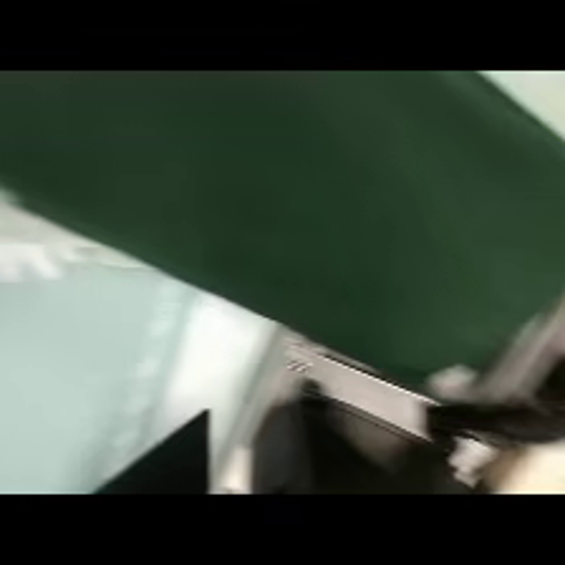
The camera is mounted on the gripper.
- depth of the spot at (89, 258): 39.6 centimeters
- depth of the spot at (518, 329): 41.1 centimeters
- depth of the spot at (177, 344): 42.7 centimeters
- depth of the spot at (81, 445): 47.3 centimeters
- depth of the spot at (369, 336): 41.6 centimeters
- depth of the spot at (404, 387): 43.8 centimeters
